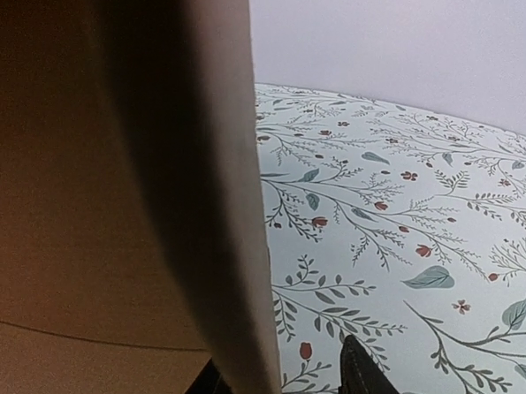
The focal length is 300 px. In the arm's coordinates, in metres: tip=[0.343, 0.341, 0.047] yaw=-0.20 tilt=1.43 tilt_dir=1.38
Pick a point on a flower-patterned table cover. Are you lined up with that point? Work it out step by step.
Flower-patterned table cover: at (415, 222)
Spot straight below the gripper: (293, 390)
Error right in the picture ≈ 0.097 m
Error up in the picture ≈ 0.117 m
Picture right, in the arm's axes = (cos(yaw), sin(yaw)) = (cos(-0.20), sin(-0.20)) = (0.980, -0.199)
Picture up, in the arm's axes = (-sin(yaw), cos(yaw)) = (0.199, 0.980)
Move = error right × picture right + error up × picture up = 0.097 × (0.980, -0.199) + 0.117 × (0.199, 0.980) = (0.118, 0.095) m
Goal = tip + move = (0.343, 0.341) + (0.118, 0.095) = (0.461, 0.436) m
Length of the move = √(0.118² + 0.095²) = 0.151 m
Lined up (within 0.02 m)? 0.151 ≥ 0.02, so no
